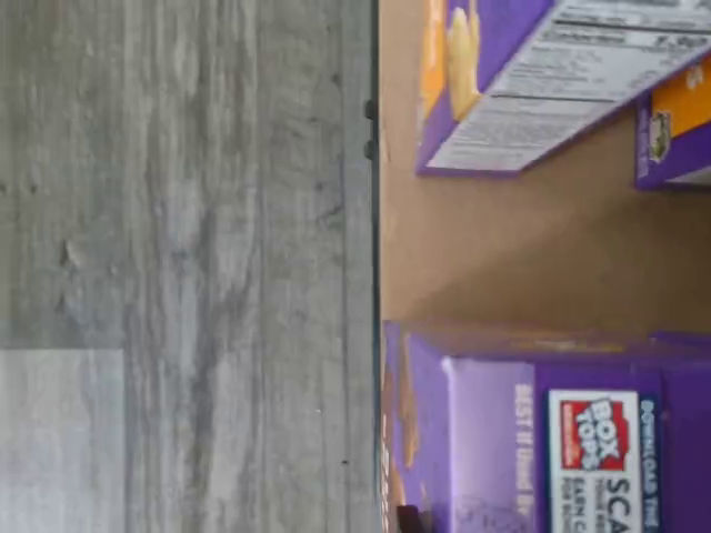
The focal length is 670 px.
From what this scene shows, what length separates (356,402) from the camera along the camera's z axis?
1.257 feet

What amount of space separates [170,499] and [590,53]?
1.056 feet

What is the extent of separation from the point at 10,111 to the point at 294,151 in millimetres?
157

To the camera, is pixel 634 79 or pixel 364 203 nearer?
pixel 634 79

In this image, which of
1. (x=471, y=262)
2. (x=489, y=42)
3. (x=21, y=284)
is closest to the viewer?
(x=489, y=42)

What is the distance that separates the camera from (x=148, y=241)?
1.235ft

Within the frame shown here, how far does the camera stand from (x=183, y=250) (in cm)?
37.8

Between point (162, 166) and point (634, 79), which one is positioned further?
point (162, 166)

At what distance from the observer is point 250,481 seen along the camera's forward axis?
1.240ft

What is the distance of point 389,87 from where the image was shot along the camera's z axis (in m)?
0.320

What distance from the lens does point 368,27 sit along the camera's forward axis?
15.30 inches

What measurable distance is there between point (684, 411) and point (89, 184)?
0.339 meters

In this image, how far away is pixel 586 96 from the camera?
0.188 meters

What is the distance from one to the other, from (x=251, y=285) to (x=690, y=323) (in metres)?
0.228

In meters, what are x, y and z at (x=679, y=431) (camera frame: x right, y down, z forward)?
(0.056, 0.027, 0.120)

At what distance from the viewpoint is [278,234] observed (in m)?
0.382

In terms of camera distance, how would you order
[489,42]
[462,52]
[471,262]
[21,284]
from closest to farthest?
[489,42] → [462,52] → [471,262] → [21,284]

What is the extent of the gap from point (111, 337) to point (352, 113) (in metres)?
0.185

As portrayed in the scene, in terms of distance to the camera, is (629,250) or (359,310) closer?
(629,250)

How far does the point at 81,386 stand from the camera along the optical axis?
372 mm

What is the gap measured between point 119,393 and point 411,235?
7.39 inches

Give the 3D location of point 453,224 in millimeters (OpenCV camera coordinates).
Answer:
(42, -26, 318)

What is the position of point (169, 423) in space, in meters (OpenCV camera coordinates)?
(-0.109, 0.081, 0.375)
